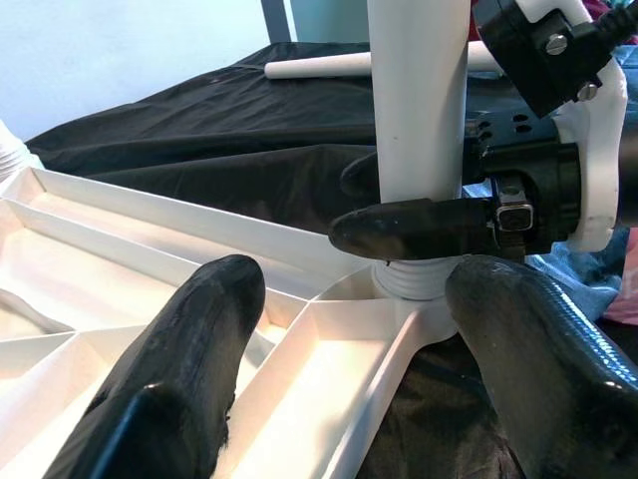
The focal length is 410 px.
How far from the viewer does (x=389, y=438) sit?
171 millimetres

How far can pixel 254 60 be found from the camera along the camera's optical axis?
2.388ft

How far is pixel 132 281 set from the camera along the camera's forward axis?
25.5 centimetres

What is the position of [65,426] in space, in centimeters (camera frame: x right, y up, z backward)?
(-11.5, -8.4, -18.1)

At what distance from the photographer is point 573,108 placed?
0.461 feet

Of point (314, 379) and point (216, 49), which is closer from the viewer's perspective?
point (314, 379)

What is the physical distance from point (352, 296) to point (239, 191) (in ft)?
0.580

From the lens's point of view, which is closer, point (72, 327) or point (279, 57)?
point (72, 327)

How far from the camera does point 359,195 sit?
0.732ft

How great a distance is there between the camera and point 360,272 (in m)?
0.206

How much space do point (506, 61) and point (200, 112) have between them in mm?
475

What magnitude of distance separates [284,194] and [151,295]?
0.134 metres

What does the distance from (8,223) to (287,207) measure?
0.730 ft

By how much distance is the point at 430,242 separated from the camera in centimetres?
16.1

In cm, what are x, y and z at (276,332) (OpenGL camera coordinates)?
(-2.3, -4.7, -20.6)

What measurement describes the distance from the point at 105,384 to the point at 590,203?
15.8 centimetres

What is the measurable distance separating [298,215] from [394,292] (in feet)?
0.447

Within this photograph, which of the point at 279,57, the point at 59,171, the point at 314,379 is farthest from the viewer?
the point at 279,57

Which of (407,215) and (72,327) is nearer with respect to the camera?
(407,215)

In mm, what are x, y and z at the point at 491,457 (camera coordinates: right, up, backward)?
(68, -87, -162)

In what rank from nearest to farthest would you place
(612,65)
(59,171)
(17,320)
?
(612,65)
(17,320)
(59,171)

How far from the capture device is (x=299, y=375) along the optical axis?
0.189 metres

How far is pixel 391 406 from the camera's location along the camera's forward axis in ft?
0.598
